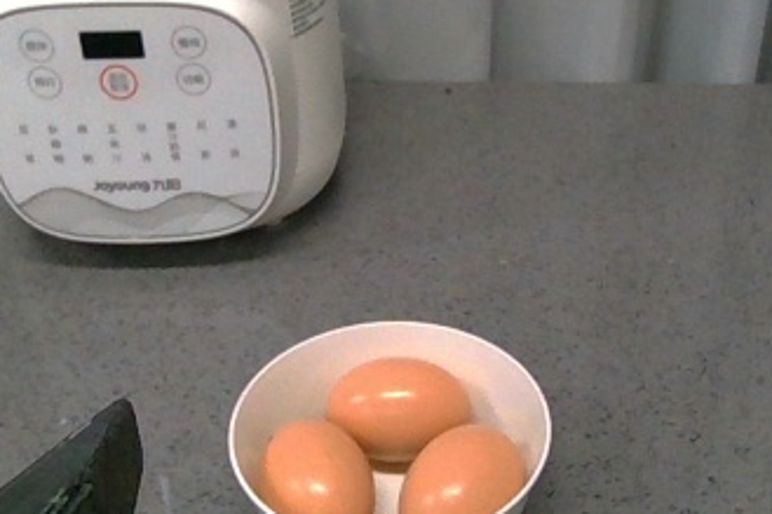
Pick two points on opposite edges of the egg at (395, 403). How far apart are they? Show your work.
Actual size ~ 4.5 cm
Opposite edges: (352, 433), (446, 370)
Size in pixels = sqrt((446 - 352)**2 + (433 - 370)**2) = 113 px
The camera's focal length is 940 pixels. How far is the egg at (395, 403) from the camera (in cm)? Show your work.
Depth = focal length * actual size / size in pixels = 940 * 4.5 / 113 = 37.4 cm
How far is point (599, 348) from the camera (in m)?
0.459
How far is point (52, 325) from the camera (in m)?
0.479
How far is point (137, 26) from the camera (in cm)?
44.6
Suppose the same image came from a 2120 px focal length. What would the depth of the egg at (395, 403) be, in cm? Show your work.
Depth = focal length * actual size / size in pixels = 2120 * 4.5 / 113 = 84.4 cm
